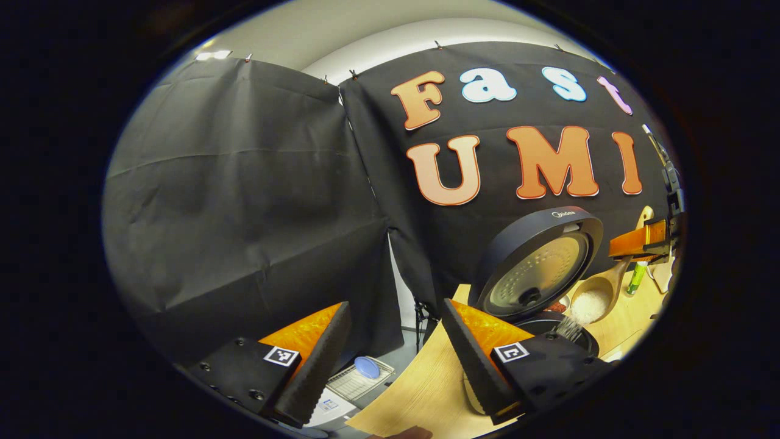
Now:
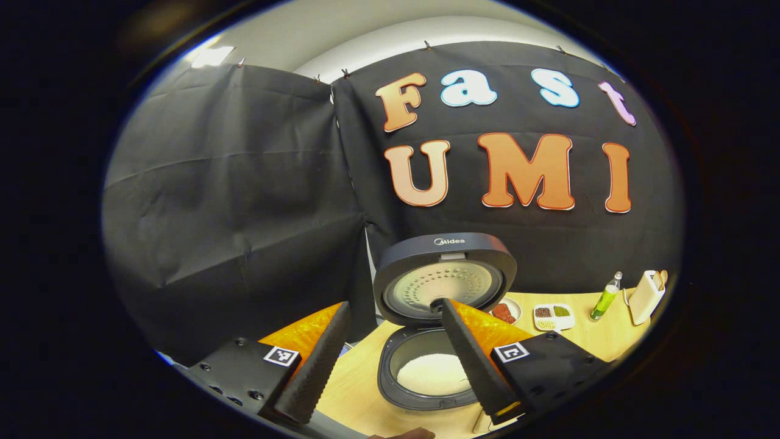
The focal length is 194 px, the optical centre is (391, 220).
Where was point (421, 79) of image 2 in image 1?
[439, 77]
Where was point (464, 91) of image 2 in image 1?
[485, 88]
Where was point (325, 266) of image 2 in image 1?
[352, 278]
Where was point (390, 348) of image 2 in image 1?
hidden
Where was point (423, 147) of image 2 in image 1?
[450, 144]
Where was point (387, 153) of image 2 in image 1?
[410, 153]
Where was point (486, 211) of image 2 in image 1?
[520, 204]
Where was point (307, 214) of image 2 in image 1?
[329, 220]
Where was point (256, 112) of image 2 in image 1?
[267, 107]
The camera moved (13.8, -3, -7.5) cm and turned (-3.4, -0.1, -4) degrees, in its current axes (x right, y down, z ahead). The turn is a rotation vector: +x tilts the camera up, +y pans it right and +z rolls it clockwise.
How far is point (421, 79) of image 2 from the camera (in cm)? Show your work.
In image 1: (439, 77)
Lens distortion: too large to triangulate
Depth by eye: about 71.2 cm
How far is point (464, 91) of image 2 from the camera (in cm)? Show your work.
In image 1: (485, 88)
Lens distortion: too large to triangulate
Depth by eye: about 62.6 cm
